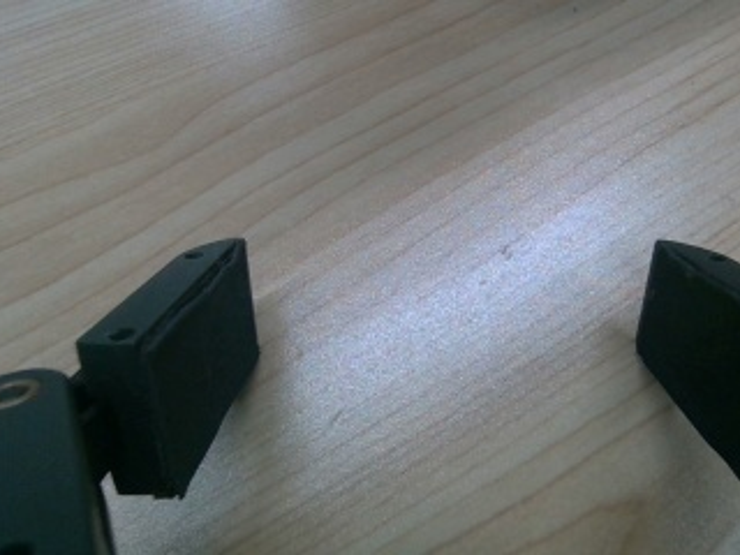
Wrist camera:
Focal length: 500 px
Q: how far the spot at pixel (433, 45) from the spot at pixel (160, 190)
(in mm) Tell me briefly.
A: Looks like 81 mm.
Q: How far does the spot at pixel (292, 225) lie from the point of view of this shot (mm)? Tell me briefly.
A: Roughly 116 mm.
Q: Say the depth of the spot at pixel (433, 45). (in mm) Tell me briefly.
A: 137 mm or so.
